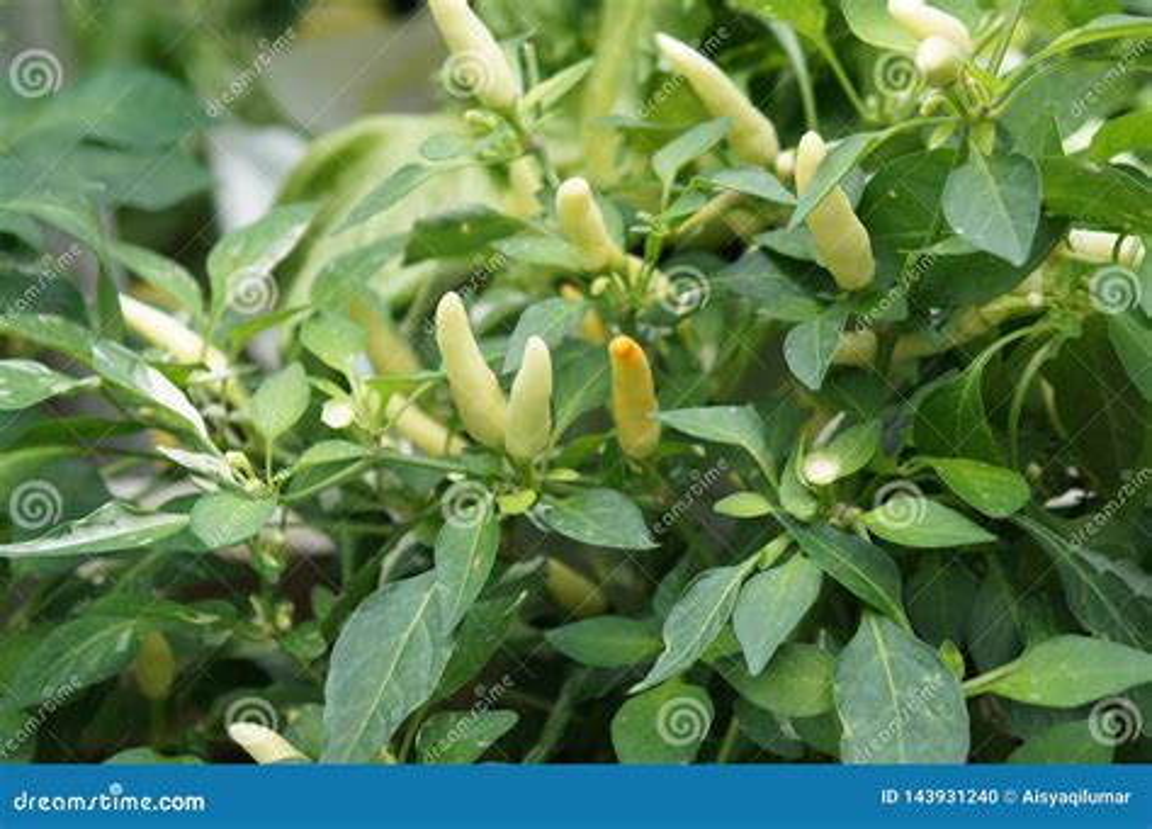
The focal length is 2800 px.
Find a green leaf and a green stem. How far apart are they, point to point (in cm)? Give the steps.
Green leaf: pixel (382, 669), depth ~ 58.8 cm
Green stem: pixel (1024, 397), depth ~ 64.6 cm
Offset across the image ~ 15.5 cm
Depth offset = 64.6 - 58.8 = 5.8 cm
Total distance = sqrt(offset across the image**2 + depth offset**2) = sqrt(15.5**2 + 5.8**2) = 16.5 cm
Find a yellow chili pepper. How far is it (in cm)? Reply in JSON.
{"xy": [834, 224], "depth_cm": 60.9}
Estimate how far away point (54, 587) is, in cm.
72.5
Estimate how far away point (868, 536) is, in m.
0.614
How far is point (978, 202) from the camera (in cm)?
58.1
